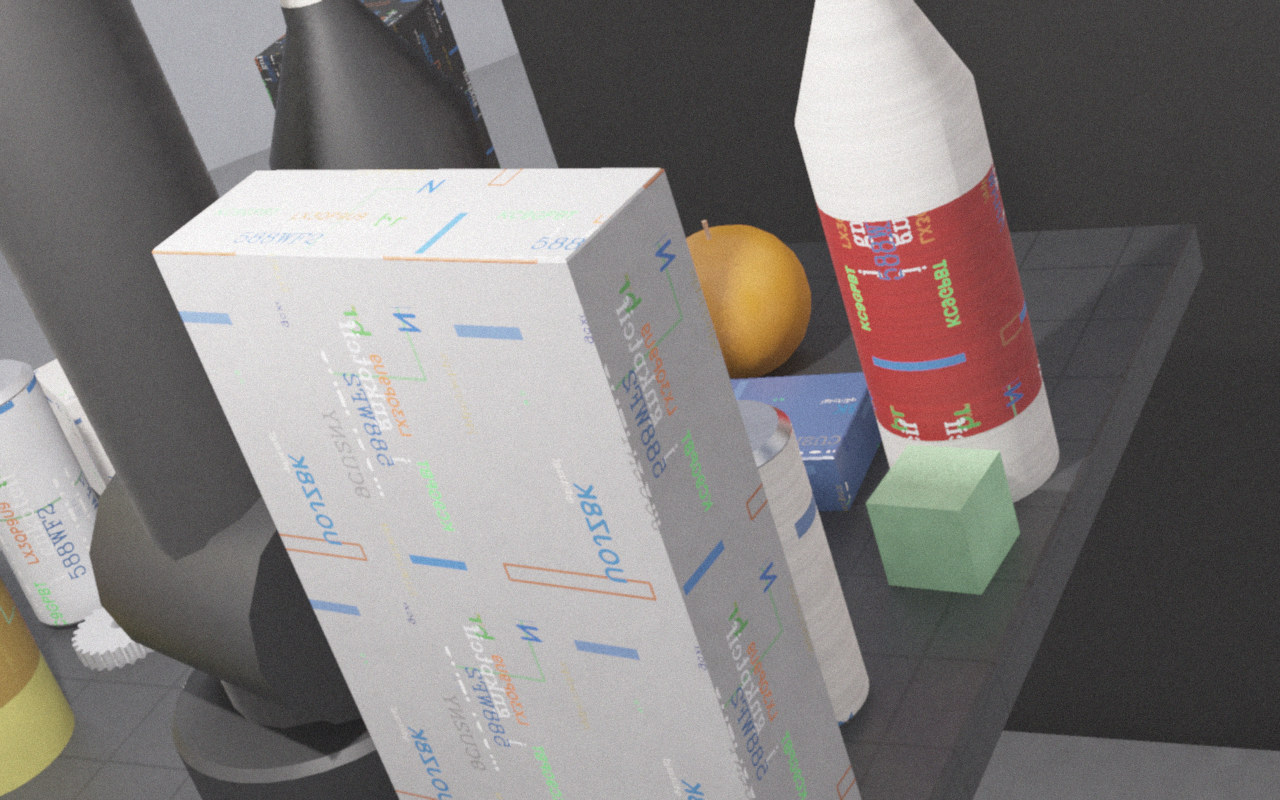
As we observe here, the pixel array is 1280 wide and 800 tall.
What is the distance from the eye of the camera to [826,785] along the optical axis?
763mm

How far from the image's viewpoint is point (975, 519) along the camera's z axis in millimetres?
888

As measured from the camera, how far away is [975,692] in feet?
2.769

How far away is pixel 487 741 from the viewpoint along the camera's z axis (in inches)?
31.01

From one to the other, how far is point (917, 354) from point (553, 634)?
25.3cm

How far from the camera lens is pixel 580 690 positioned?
0.739 meters

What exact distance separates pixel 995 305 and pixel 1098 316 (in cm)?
17.3

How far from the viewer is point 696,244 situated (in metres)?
1.081

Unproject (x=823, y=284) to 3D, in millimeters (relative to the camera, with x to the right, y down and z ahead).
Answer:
(101, -63, 1173)

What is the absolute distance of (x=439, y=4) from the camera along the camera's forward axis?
1199 millimetres

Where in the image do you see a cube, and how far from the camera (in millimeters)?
[944,518], 882 millimeters

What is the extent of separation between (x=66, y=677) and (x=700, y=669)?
46.8cm

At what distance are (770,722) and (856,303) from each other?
244mm

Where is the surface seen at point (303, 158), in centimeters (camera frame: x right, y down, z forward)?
(-13.7, -9.9, 87.3)

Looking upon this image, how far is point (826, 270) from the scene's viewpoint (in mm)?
1186

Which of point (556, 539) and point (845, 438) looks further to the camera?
point (845, 438)

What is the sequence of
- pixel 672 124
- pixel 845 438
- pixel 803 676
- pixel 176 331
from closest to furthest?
1. pixel 803 676
2. pixel 176 331
3. pixel 845 438
4. pixel 672 124

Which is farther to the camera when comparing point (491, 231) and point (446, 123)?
point (446, 123)
